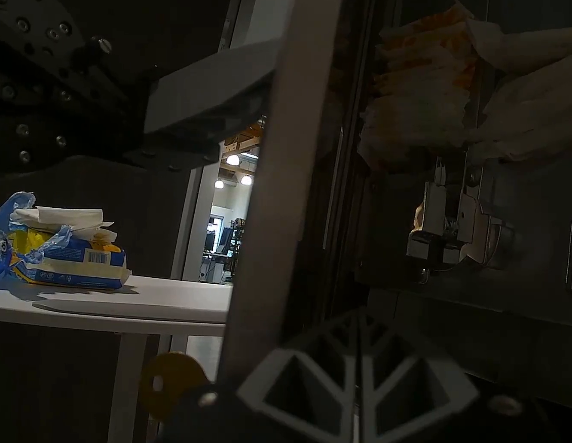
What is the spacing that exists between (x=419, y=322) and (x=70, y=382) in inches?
72.66

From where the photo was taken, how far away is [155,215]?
189.7 cm

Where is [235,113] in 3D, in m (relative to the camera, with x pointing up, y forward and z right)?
(0.041, 0.159, -0.020)

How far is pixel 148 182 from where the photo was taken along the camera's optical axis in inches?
73.75

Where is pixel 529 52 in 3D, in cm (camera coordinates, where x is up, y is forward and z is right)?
(11.2, 24.4, 15.8)

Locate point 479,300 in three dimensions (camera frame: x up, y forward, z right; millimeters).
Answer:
(-52, 253, 122)

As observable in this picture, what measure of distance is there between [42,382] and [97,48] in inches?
74.72

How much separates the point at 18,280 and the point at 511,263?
0.715m

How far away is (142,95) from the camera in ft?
0.589

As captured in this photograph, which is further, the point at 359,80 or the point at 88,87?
the point at 359,80

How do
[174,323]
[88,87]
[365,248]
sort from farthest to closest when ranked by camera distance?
[174,323] → [365,248] → [88,87]

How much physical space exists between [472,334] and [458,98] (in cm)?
17.2

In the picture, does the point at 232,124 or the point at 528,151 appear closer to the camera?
the point at 232,124

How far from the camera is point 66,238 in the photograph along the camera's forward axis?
2.307 feet

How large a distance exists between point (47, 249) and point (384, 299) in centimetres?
57.1

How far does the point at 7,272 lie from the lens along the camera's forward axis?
67.6cm

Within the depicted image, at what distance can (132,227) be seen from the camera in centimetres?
184.2

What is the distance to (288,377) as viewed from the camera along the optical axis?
88 mm

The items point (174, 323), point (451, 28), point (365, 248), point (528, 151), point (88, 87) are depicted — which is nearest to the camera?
point (88, 87)

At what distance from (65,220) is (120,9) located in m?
1.430

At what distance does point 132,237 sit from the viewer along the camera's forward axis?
72.60 inches

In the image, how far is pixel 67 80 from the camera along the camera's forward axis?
15.7 centimetres

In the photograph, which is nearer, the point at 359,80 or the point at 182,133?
the point at 182,133
